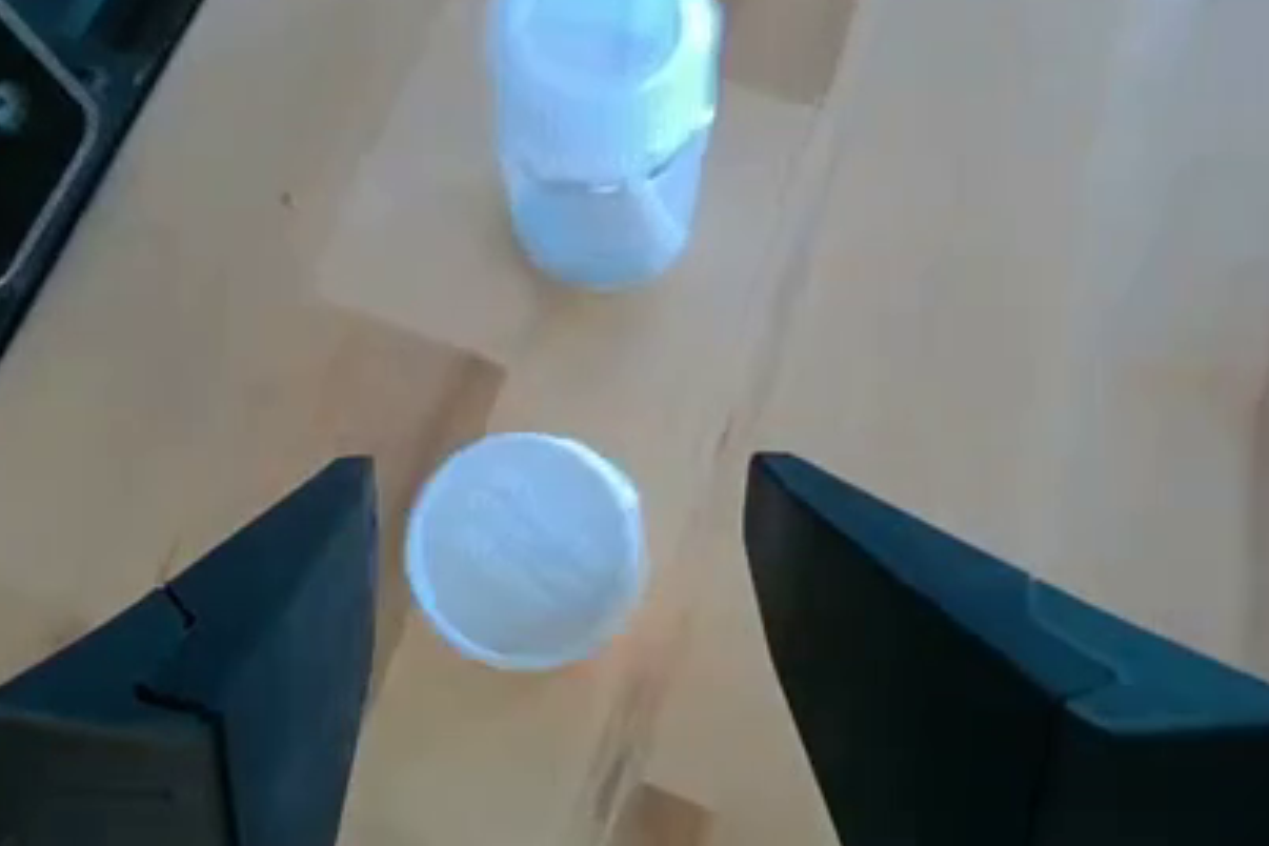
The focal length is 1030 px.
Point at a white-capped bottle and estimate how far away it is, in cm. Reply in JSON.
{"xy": [604, 7], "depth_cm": 14.1}
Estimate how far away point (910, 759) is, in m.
0.075
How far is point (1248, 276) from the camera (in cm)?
17.8
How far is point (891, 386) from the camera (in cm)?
17.8
